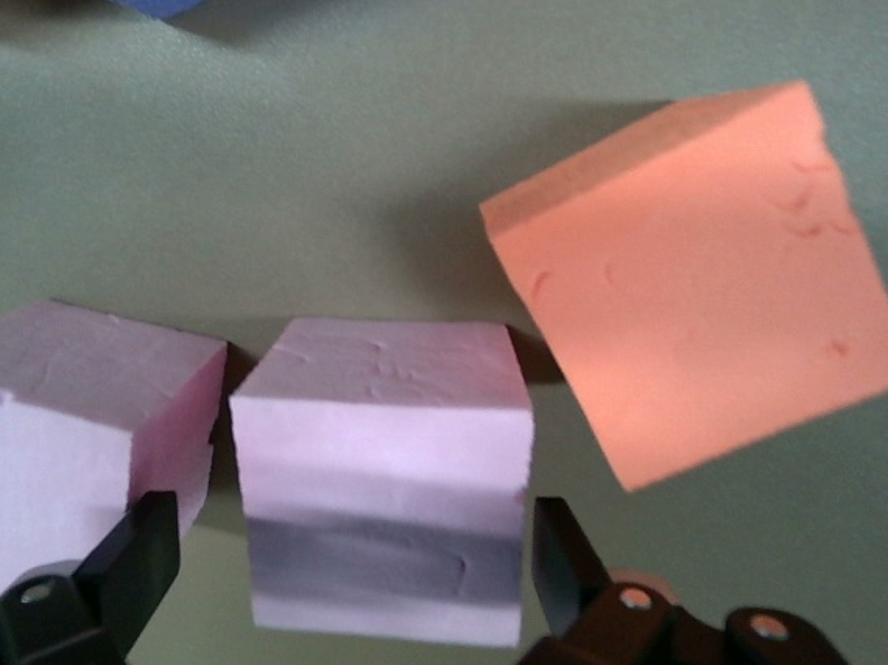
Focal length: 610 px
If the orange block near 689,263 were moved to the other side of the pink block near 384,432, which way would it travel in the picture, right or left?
Left
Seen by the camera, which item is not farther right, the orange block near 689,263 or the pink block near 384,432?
The pink block
